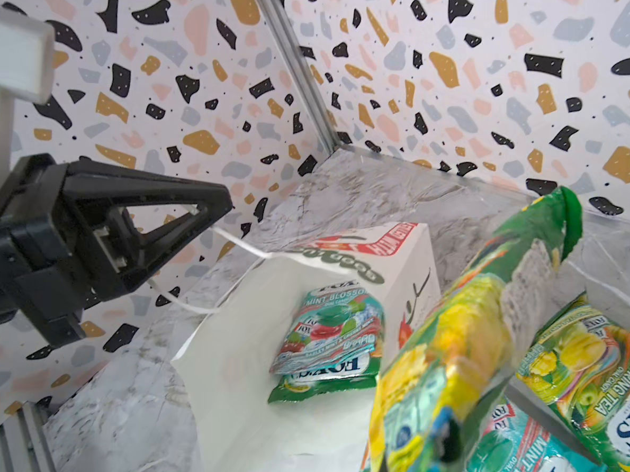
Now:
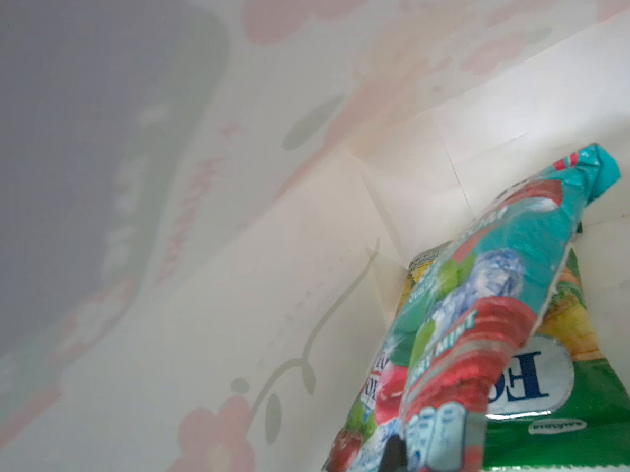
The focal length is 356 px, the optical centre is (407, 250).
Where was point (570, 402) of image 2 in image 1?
[364, 373]
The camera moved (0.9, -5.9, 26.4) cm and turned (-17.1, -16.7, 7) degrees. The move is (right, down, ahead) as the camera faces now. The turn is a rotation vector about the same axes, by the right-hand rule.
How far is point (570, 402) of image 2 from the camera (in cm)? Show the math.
Same point in image 1: (364, 373)
Lens distortion: small, but non-square pixels can throw off triangulation
Depth ~ 15.7 cm
